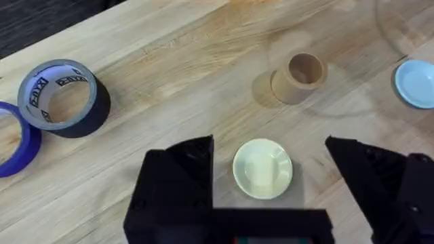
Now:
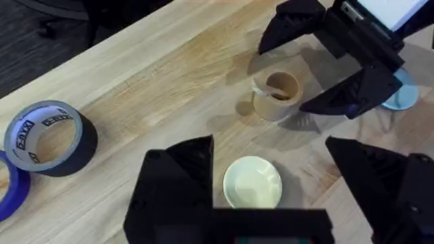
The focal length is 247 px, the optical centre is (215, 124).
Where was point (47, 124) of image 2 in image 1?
[61, 84]
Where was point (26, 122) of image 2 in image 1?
[40, 79]
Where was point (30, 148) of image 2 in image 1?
[43, 106]
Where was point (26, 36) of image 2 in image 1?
out of view
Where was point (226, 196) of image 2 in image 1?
[235, 177]
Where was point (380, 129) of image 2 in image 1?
[401, 124]
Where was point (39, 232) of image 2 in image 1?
[48, 190]
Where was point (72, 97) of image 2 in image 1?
[87, 59]
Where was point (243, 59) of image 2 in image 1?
[267, 38]
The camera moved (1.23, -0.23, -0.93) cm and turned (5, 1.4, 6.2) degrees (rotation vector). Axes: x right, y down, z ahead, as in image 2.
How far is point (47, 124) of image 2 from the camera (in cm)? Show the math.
Same point in image 1: (61, 84)
Lens distortion: small
Without the rotation = (61, 84) rotated by (-5, -1.4, -6.2) degrees = (51, 123)
Parallax in x = 51 − 47 = 4 px, too small to triangulate
Depth ≈ 35.3 cm
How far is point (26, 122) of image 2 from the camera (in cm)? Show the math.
Same point in image 1: (40, 79)
Lens distortion: small
Without the rotation = (40, 79) rotated by (-5, -1.4, -6.2) degrees = (30, 120)
Parallax in x = 30 − 26 = 4 px, too small to triangulate
Depth ≈ 32.2 cm
